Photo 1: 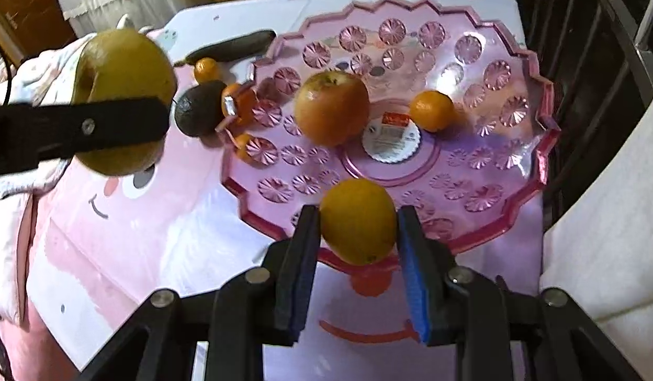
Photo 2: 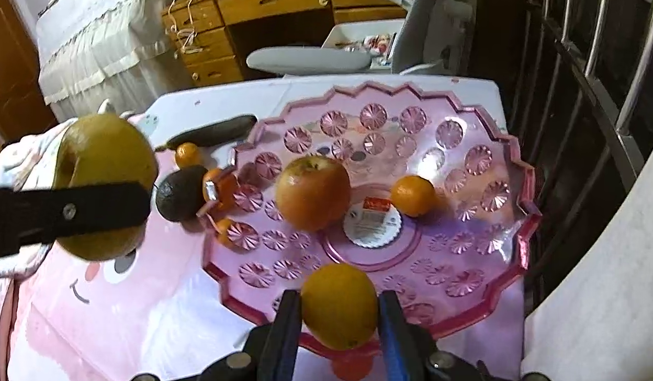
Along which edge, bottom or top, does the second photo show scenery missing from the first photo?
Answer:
top
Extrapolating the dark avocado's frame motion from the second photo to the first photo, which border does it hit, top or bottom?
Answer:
top
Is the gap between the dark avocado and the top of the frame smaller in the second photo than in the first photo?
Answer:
no
